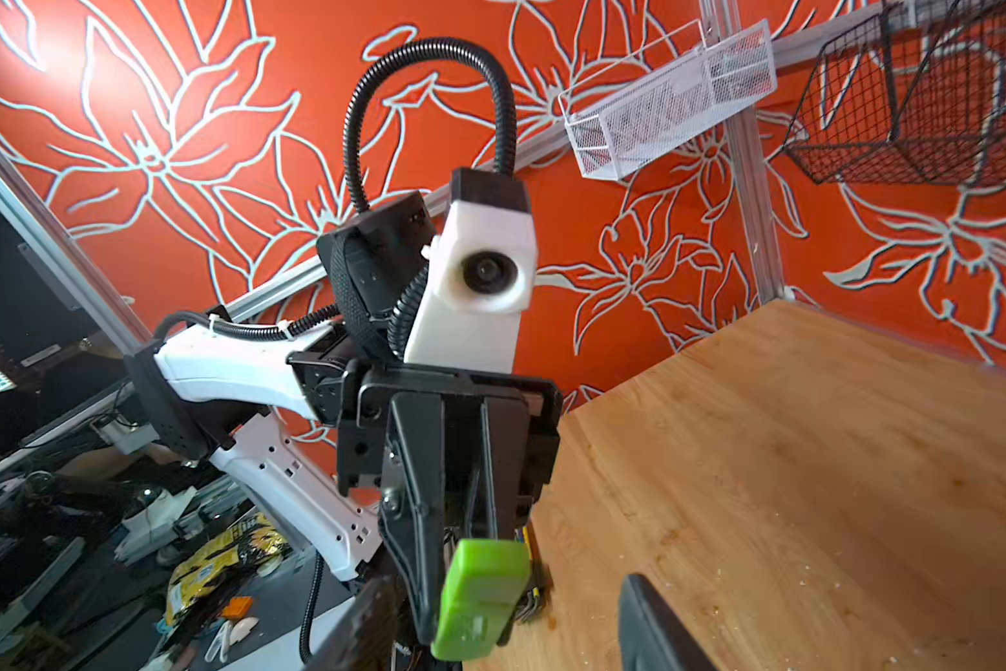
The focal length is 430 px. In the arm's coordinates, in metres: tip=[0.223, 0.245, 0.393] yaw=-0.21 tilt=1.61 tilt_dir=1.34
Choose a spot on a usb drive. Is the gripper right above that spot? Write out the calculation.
Usb drive: pixel (482, 598)
Spot straight below the gripper: below the picture
Error right in the picture ≈ -0.011 m
Error up in the picture ≈ 0.010 m
Picture right, in the arm's axes = (cos(yaw), sin(yaw)) = (cos(-0.21), sin(-0.21)) = (0.978, -0.208)
Picture up, in the arm's axes = (-sin(yaw), cos(yaw)) = (0.208, 0.978)
Move = error right * picture right + error up * picture up = -0.011 * (0.978, -0.208) + 0.010 * (0.208, 0.978) = (-0.009, 0.012) m
Goal = tip + move = (0.223, 0.245) + (-0.009, 0.012) = (0.214, 0.257) m
Length of the move = sqrt((-0.009)^2 + 0.012^2) = 0.015 m
Lined up (within 0.02 m)? 0.015 < 0.02, so yes
